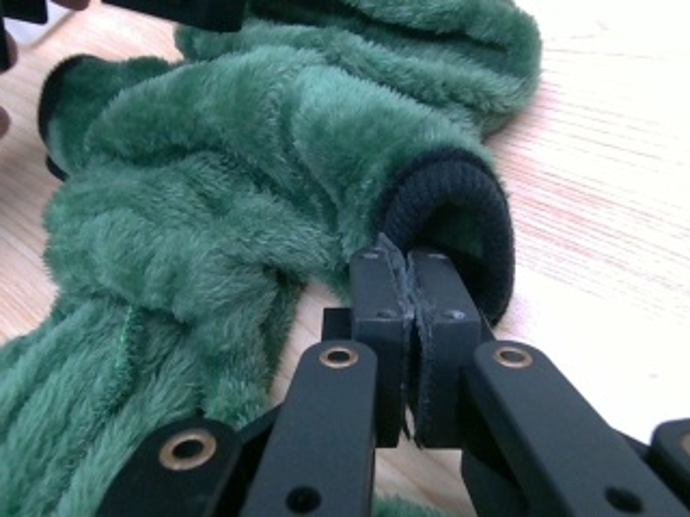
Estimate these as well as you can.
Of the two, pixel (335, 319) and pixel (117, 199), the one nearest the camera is pixel (335, 319).
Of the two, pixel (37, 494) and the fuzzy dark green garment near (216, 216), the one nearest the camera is pixel (37, 494).
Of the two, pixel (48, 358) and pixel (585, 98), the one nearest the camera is pixel (48, 358).
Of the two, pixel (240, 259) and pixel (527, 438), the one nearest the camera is pixel (527, 438).
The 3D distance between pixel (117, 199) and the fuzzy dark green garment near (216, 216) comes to 2.9cm.
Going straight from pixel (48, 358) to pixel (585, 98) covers 17.0cm.
